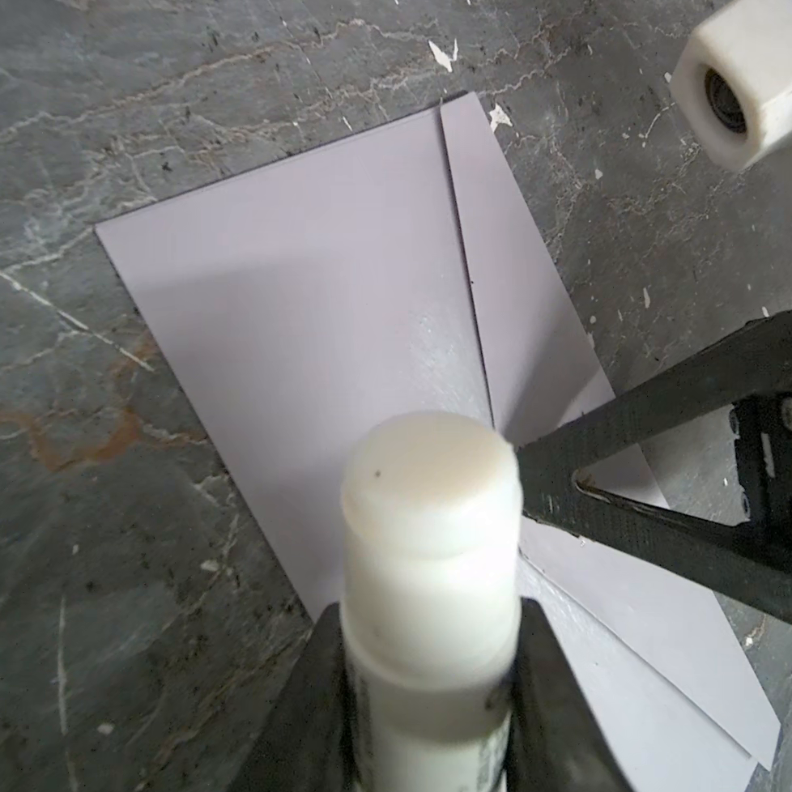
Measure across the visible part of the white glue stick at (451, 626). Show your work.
True size ~ 2.3 cm
Edges: (341, 626), (520, 627)
Apparent size = sqrt((520 - 341)**2 + (627 - 626)**2) = 179 px
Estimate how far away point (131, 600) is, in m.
0.097
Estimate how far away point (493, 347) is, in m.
0.152
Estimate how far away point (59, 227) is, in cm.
10.2
